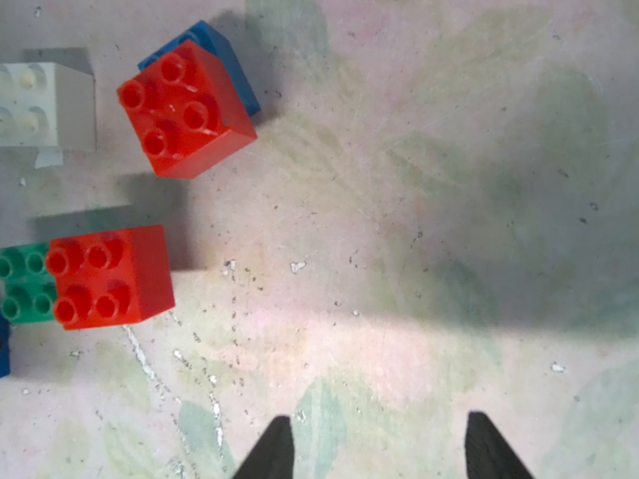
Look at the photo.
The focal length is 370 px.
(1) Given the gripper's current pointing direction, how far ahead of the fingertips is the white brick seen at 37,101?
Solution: Roughly 9.4 centimetres
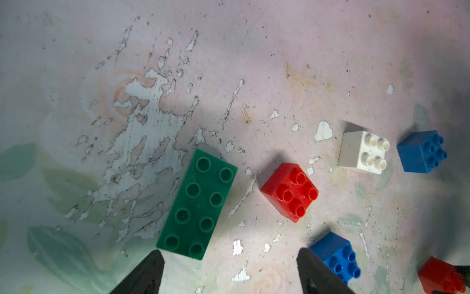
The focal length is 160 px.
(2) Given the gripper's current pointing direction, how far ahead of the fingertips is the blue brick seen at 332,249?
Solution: Roughly 3.3 centimetres
